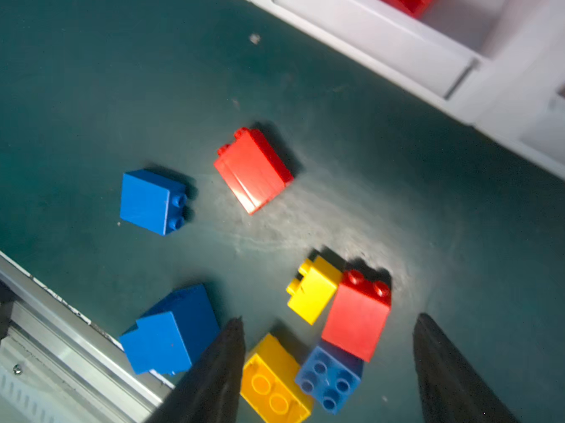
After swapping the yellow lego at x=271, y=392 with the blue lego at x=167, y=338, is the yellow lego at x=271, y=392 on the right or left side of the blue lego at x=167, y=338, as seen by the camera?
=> left
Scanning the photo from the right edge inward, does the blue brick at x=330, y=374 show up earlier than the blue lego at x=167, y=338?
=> yes
